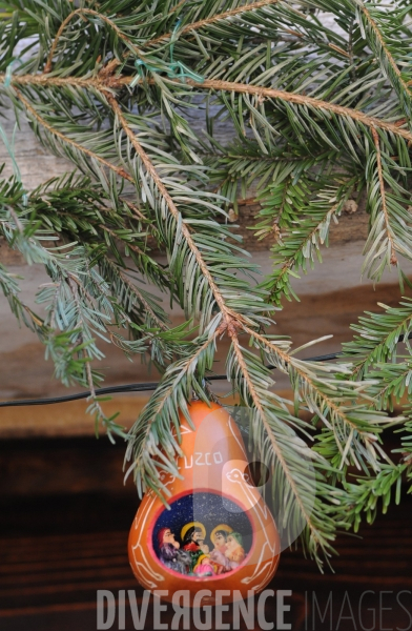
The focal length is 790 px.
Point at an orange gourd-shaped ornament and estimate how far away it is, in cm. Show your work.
Position in the image: (206, 518)
Edges: (202, 603), (217, 405)
Size in the image = sqrt((217 - 202)^2 + (603 - 405)^2) = 199 px
Physical size ≈ 10.0 cm
Depth = focal length * physical size / size in the image = 790 * 10.0 / 199 = 39.7 cm
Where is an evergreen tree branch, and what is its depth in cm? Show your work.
Position in the image: (384, 199)
Edges: (373, 127), (394, 264)
Size in the image = sqrt((394 - 373)^2 + (264 - 127)^2) = 139 px
Physical size ≈ 7.2 cm
Depth = focal length * physical size / size in the image = 790 * 7.2 / 139 = 40.9 cm
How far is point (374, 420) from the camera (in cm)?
38.2
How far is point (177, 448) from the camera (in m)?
0.393
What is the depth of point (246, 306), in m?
0.410
